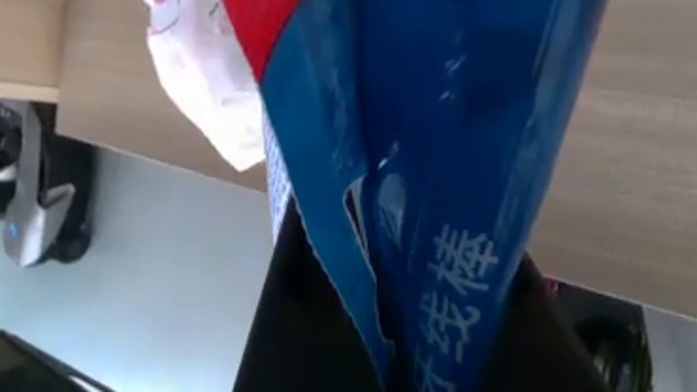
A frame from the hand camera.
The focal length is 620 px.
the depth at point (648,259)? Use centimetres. It's 40.6 centimetres away.
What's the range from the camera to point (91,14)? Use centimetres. 80.8 centimetres or so.
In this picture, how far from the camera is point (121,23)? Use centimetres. Point (121,23) sits about 76.4 centimetres away.
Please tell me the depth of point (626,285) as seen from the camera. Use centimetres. Depth: 41.4 centimetres.
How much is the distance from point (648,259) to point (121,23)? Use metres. roughly 0.656 metres
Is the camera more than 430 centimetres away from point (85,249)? No.
